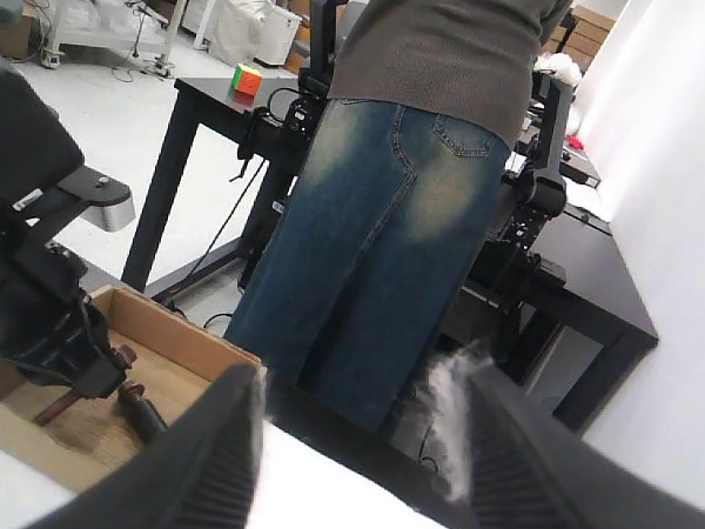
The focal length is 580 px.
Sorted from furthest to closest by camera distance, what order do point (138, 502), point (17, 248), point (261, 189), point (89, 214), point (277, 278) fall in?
point (261, 189), point (277, 278), point (89, 214), point (17, 248), point (138, 502)

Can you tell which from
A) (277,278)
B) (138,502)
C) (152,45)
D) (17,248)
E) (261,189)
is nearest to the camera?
(138,502)

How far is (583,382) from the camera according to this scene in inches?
50.00

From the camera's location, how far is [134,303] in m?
0.503

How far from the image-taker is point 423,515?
0.485m

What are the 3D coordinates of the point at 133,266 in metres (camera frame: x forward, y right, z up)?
(1.499, -0.566, -0.004)

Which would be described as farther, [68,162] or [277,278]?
[277,278]

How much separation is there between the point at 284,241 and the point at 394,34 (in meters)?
0.413

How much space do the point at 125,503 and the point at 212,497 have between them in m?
0.017

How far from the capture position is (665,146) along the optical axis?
184.4 cm

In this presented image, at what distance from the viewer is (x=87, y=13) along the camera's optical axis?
3292 mm

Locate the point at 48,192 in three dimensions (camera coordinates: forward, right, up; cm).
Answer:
(34.2, -17.9, 4.3)

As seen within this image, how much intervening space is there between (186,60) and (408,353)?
13.209 feet

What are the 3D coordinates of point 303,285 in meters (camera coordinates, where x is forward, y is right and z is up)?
(1.073, -0.091, -0.038)

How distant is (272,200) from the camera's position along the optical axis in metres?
2.012

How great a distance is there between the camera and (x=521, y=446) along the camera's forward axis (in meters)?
0.085

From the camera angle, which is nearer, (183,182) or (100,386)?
(100,386)

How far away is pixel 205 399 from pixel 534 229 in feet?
3.802

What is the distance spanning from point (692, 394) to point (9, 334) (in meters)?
0.979

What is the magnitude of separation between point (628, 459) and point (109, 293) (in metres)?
0.944

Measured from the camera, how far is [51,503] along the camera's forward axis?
36.4cm

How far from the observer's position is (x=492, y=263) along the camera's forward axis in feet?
3.916

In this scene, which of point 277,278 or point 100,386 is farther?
point 277,278
